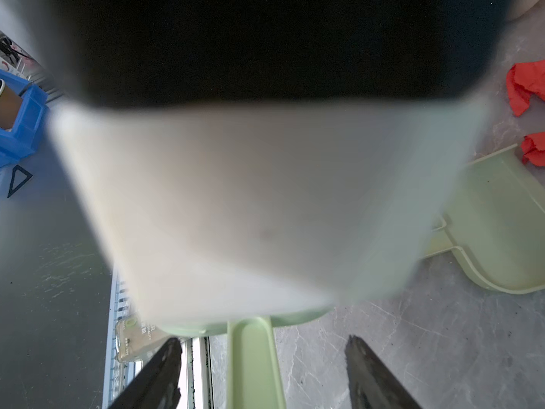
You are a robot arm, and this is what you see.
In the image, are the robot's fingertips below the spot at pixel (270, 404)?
no
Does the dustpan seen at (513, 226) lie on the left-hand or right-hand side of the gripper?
right
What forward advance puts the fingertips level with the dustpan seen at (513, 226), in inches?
6.1 in
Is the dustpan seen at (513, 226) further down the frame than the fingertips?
no
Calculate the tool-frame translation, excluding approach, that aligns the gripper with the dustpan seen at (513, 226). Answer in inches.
right 9.9 in / down 1.9 in
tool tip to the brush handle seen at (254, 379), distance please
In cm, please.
1.0 cm
